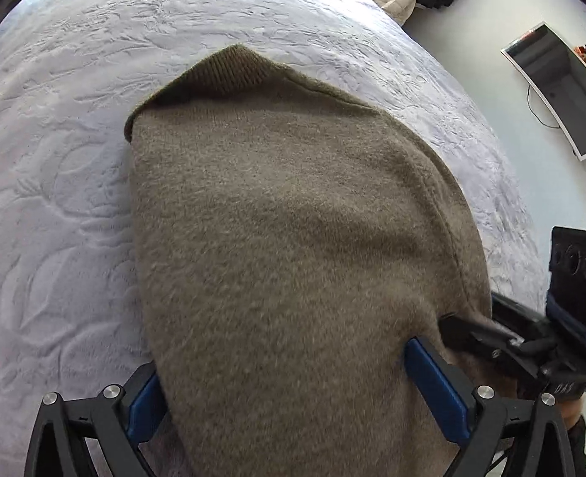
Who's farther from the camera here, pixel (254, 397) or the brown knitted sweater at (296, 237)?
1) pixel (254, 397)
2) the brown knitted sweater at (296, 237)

2

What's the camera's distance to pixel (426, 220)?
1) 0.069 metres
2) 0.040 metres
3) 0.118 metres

3

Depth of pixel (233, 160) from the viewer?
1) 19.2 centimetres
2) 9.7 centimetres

2

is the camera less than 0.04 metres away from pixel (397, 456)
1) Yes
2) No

2

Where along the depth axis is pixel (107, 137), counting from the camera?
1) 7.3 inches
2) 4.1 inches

2

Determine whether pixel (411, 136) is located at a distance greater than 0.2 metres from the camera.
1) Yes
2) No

2

